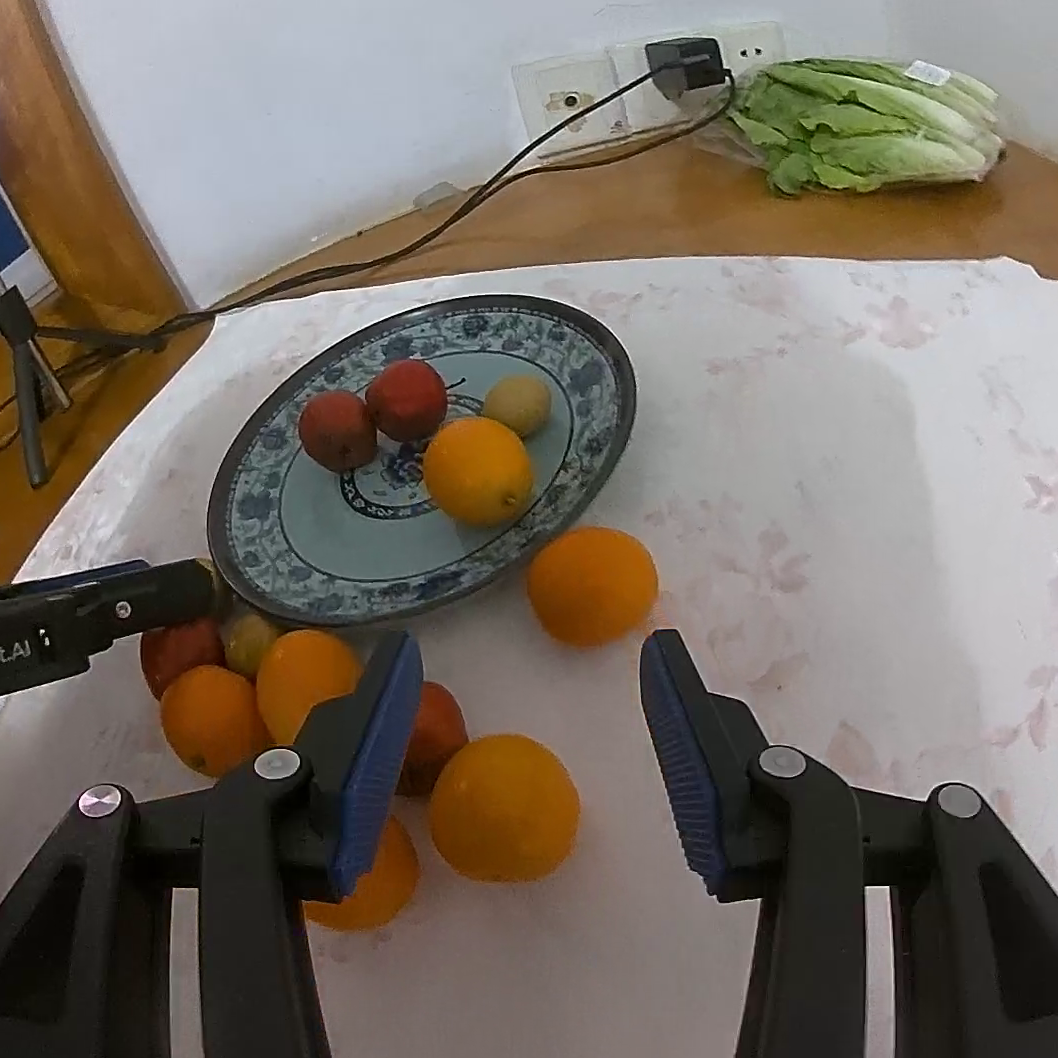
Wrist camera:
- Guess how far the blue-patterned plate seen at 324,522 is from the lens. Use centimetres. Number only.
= 22.5
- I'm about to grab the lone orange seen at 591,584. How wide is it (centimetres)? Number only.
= 3.4
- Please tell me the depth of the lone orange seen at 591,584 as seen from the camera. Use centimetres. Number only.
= 15.4
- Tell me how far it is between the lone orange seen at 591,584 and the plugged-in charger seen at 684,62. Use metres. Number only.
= 0.424
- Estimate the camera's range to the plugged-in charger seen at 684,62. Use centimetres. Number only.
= 37.9
